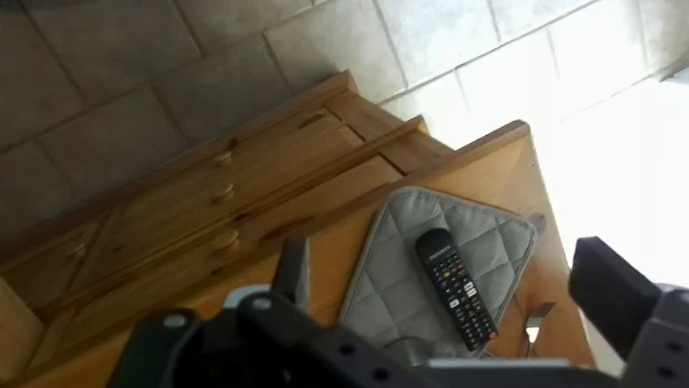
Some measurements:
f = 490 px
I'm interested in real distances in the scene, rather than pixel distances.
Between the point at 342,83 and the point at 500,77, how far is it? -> 52 cm
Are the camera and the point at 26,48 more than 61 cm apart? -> yes
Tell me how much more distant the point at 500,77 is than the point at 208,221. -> 64 cm
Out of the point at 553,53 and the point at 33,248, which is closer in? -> the point at 33,248
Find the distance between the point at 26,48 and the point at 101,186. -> 36 cm
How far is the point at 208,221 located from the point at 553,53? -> 118 cm
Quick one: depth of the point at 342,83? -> 126 cm
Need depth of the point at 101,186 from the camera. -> 129 cm
